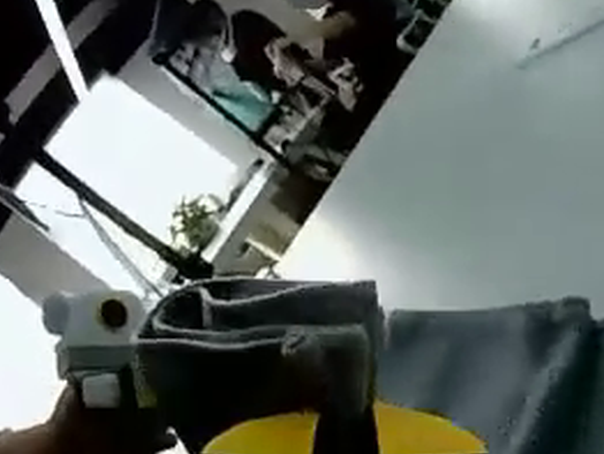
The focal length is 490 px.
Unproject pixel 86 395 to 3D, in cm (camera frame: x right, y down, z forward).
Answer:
(-13.9, 11.0, 28.1)

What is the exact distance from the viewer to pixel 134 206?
4458 mm

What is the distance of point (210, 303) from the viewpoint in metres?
0.144

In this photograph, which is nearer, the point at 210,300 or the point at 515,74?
the point at 210,300

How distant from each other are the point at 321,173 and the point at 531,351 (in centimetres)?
228.2

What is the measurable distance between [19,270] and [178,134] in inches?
81.77

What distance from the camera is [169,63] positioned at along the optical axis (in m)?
1.973

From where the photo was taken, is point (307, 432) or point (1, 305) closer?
point (307, 432)

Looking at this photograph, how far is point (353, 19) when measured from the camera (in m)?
2.130

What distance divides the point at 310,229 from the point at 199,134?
4.091 meters

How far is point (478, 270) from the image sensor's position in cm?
28.7

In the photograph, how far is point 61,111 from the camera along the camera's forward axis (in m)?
4.378

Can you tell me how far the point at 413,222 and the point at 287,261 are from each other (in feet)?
1.275

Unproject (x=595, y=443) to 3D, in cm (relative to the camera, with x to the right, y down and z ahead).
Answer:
(10.0, 7.8, 13.6)

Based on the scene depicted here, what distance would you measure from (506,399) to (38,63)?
171.83 inches

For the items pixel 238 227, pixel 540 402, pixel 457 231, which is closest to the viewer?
pixel 540 402

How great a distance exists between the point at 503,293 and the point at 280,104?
192.2cm

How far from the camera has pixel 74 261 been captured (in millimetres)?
4271

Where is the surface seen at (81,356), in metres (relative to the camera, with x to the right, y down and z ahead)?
(-0.160, 0.095, 0.322)

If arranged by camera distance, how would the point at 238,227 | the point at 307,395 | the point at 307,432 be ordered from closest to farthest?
the point at 307,432 < the point at 307,395 < the point at 238,227

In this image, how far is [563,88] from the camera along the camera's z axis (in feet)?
1.041

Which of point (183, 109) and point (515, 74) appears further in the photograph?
point (183, 109)

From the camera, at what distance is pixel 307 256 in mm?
691
